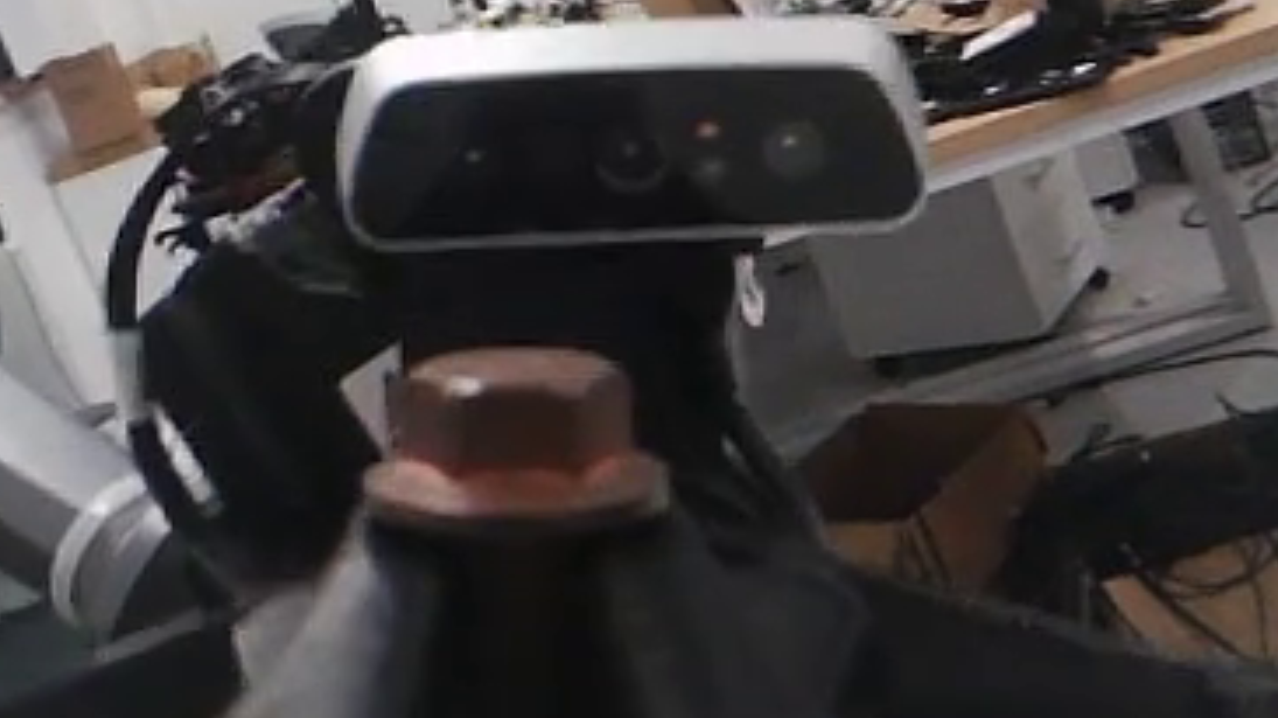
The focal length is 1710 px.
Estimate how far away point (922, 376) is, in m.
3.164
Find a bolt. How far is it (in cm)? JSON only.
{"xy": [509, 439], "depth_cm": 11.0}
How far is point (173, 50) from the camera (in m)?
5.376
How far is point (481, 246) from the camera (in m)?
0.223
